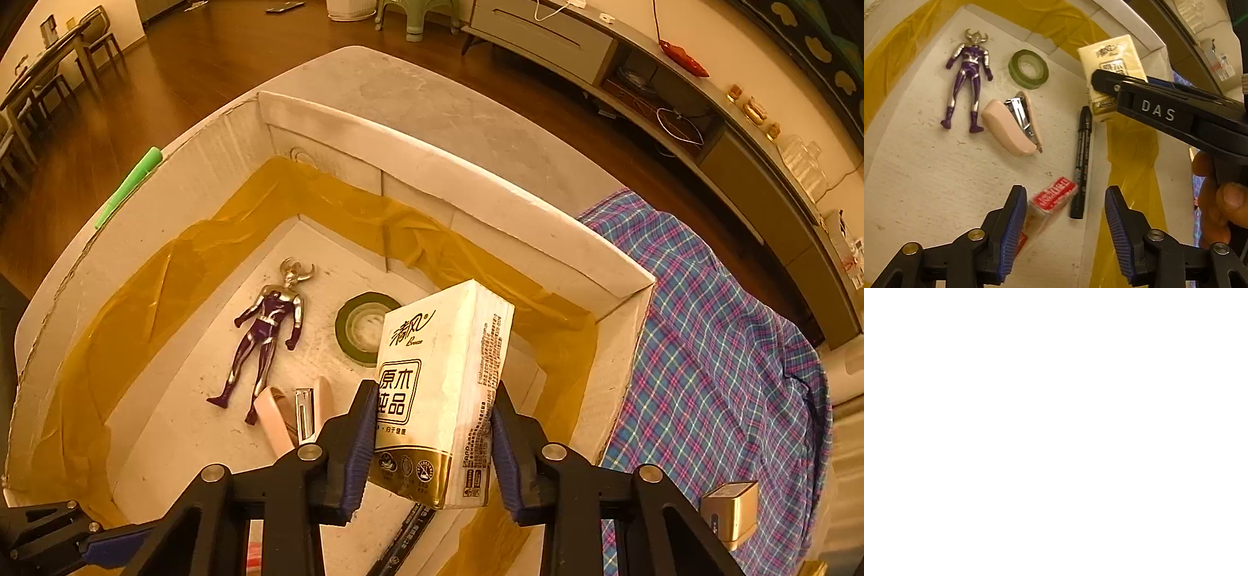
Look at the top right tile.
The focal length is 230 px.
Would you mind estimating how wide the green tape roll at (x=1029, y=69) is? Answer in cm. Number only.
4.7
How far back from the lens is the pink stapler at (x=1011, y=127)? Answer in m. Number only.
0.192
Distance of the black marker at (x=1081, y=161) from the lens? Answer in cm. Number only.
24.9
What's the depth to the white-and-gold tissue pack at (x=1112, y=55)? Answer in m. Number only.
0.192
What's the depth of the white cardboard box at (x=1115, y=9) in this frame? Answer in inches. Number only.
8.2
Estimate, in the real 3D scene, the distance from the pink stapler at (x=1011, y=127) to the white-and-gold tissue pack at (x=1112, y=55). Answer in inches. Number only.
4.3
